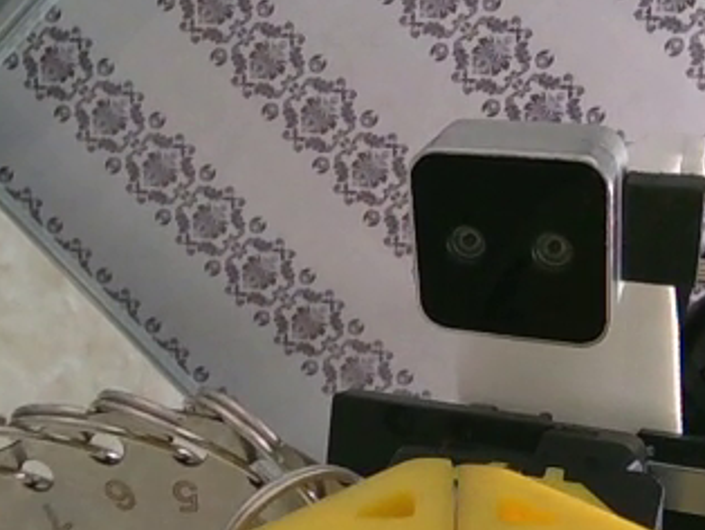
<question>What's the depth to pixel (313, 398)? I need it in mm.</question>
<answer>787</answer>
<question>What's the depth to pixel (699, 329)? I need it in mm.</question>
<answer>248</answer>
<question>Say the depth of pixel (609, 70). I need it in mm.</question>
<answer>651</answer>
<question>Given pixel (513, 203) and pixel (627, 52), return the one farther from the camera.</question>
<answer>pixel (627, 52)</answer>
